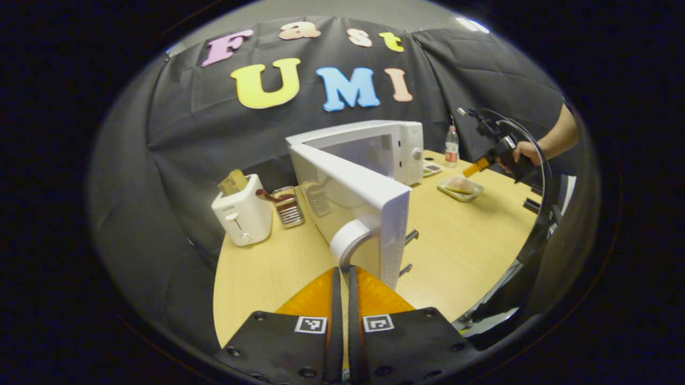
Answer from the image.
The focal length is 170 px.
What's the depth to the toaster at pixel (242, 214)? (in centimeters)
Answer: About 40.1 cm.
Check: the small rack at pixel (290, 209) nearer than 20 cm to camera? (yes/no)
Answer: No.
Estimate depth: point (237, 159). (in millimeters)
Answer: About 637 mm.
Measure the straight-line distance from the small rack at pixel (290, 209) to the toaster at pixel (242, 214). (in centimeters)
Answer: About 14.6 cm.
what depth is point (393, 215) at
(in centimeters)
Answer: About 13.6 cm.
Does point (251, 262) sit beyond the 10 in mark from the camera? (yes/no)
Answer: Yes.
